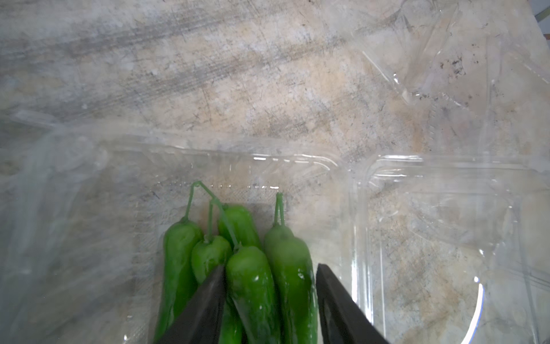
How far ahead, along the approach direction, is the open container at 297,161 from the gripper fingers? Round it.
0.07m
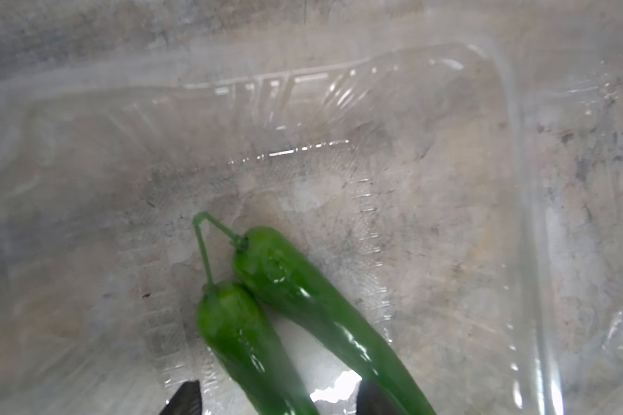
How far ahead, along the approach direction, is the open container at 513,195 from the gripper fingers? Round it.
0.07m
